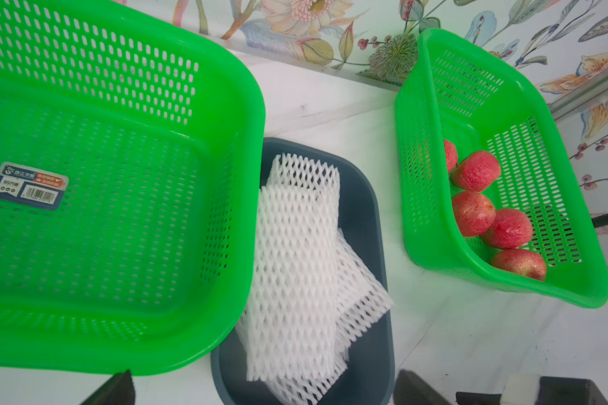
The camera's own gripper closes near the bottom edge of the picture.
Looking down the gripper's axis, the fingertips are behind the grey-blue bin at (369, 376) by 10.6 centimetres.
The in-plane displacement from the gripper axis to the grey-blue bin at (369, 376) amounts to 9.5 centimetres to the right and 13.5 centimetres down.
